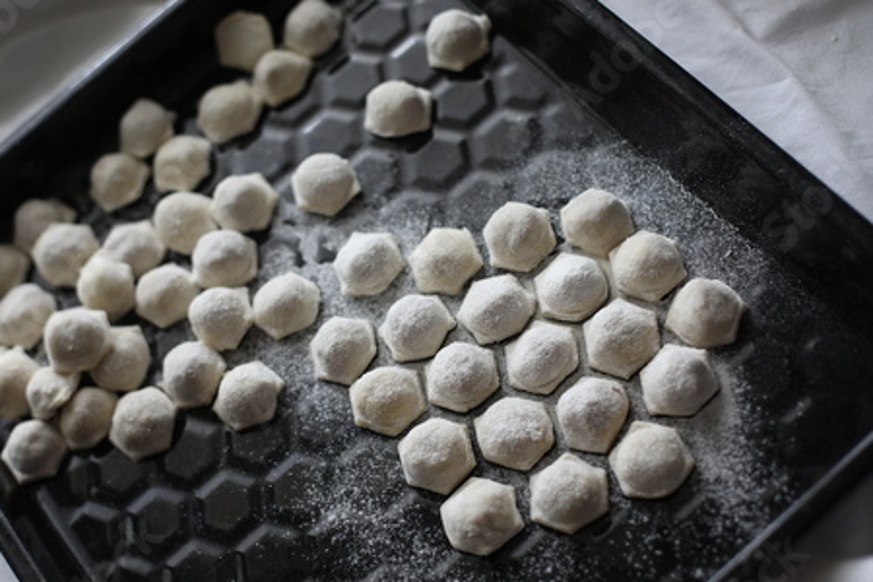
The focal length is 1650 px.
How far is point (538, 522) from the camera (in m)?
0.72
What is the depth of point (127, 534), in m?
0.77
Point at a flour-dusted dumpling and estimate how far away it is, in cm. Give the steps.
Location: (482, 517)
Edges: (447, 536), (515, 497)
Apparent span = √((515 − 447)² + (536 − 497)²) = 78 px
Physical span ≈ 3.4 cm
Depth = focal length × physical span ÷ apparent span = 1650 × 3.4 ÷ 78 = 71.9 cm
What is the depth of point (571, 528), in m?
0.71
